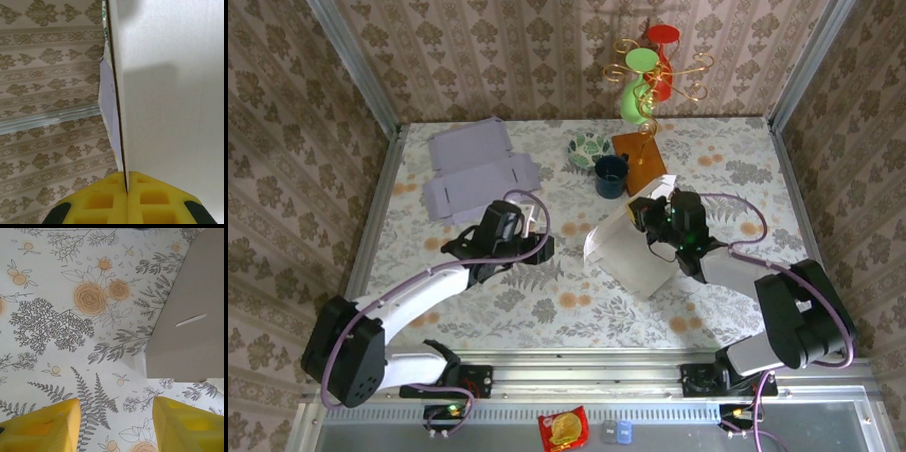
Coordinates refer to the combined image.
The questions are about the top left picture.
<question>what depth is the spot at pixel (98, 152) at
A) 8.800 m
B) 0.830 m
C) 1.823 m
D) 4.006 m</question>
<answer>B) 0.830 m</answer>
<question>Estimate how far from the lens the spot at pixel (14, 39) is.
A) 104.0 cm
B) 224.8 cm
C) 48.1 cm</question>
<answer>C) 48.1 cm</answer>
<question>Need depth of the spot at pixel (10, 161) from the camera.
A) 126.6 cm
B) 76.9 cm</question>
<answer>B) 76.9 cm</answer>
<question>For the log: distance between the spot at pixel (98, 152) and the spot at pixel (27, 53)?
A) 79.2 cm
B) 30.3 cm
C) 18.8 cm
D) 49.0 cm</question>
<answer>D) 49.0 cm</answer>
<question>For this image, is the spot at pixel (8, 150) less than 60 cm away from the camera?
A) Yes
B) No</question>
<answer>B) No</answer>
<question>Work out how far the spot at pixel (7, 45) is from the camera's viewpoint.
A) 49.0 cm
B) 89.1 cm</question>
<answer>A) 49.0 cm</answer>
